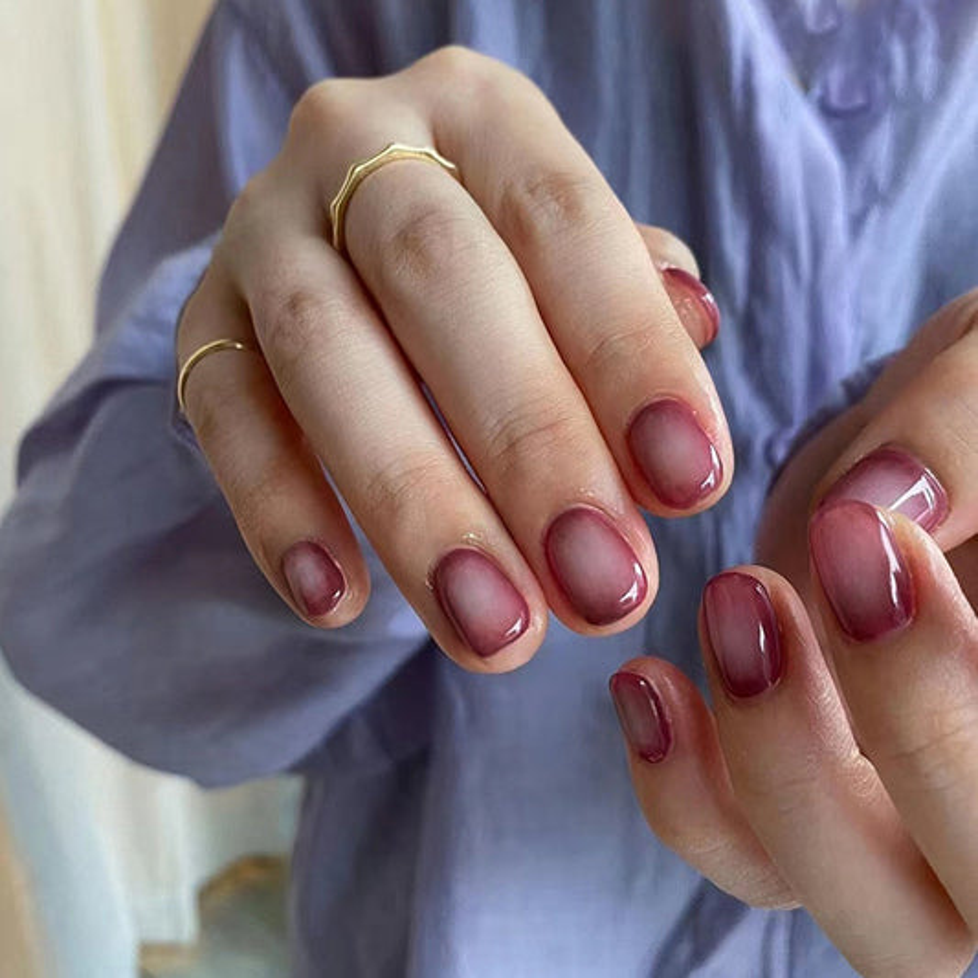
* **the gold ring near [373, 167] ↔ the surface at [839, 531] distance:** 8 centimetres
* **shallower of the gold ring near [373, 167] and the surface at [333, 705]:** The gold ring near [373, 167]
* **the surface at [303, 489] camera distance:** 22 centimetres
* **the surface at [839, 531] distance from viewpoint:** 20 centimetres
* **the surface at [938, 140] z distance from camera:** 27 centimetres
